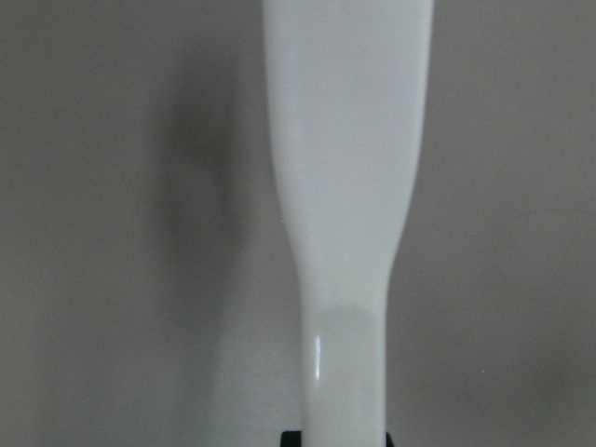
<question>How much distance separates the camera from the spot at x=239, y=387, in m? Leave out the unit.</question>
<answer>0.312</answer>
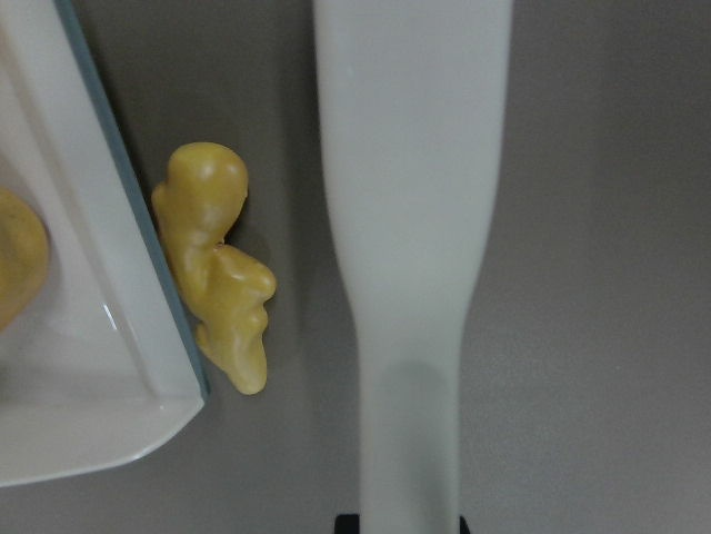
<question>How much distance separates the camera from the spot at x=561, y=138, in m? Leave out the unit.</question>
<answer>0.239</answer>
